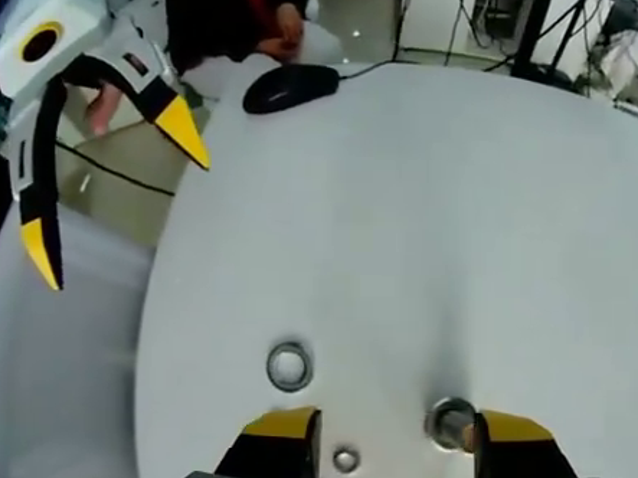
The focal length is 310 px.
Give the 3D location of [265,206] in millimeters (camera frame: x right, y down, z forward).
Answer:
(-47, -29, 265)

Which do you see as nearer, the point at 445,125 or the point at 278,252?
the point at 278,252

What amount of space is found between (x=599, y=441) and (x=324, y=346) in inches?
9.25

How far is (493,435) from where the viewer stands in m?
0.067

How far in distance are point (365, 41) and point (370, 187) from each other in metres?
1.820

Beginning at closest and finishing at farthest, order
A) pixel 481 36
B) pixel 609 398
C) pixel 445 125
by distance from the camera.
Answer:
1. pixel 609 398
2. pixel 445 125
3. pixel 481 36

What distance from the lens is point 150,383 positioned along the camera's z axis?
0.709 feet

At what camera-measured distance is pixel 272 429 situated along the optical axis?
0.276 ft

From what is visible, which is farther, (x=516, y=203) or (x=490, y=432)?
(x=516, y=203)

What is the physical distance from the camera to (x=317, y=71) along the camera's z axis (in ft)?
1.016

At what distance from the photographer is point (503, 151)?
247 millimetres

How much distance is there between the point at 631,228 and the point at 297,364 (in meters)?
0.341

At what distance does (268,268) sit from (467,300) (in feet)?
0.498

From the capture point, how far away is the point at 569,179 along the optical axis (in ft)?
0.727

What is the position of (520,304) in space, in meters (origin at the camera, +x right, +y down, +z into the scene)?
(0.146, 0.045, 0.185)

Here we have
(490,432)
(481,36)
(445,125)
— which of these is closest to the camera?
(490,432)

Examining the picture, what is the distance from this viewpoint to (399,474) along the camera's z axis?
152mm

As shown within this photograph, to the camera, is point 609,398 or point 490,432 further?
point 609,398

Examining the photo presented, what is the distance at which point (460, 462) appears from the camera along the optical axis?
0.478 ft

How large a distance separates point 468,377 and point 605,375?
0.125 metres

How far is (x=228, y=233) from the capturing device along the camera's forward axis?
26.1 cm

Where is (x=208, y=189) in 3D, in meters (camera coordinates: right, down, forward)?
(-0.112, -0.051, 0.291)

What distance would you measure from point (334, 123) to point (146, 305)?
0.825ft
